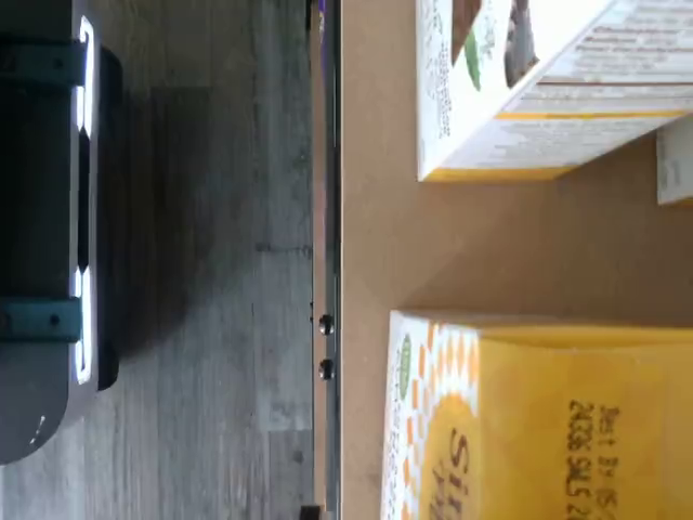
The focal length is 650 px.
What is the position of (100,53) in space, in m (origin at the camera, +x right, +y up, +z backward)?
(-0.291, 0.248, -0.749)

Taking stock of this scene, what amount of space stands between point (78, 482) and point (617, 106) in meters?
0.96

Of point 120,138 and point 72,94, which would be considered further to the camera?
point 120,138

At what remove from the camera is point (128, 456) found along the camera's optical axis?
93.5 centimetres

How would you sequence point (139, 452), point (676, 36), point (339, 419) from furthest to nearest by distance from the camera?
point (139, 452) > point (339, 419) > point (676, 36)

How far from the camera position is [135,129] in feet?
3.13

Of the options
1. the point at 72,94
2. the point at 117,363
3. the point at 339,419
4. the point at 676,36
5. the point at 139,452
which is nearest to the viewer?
the point at 676,36

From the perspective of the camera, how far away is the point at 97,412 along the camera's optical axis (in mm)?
935

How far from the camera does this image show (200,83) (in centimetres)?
96.4

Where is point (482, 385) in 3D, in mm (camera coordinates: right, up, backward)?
(22, -19, -111)

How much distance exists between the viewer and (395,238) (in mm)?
245

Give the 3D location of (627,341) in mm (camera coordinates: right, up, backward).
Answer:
(47, -12, -114)

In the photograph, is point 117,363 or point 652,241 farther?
point 117,363

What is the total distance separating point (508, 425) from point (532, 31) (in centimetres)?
7.1

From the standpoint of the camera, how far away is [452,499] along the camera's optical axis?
124 millimetres

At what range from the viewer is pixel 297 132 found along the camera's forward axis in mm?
974

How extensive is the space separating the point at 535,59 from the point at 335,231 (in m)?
0.16

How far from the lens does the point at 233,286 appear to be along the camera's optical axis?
95.7cm

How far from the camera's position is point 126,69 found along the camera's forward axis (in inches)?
37.67

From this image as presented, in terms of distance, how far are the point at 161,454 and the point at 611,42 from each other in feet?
3.08

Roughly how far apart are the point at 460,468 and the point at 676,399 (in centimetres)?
3.9

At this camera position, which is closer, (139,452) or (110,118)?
(110,118)

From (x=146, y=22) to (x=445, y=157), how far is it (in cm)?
89.2
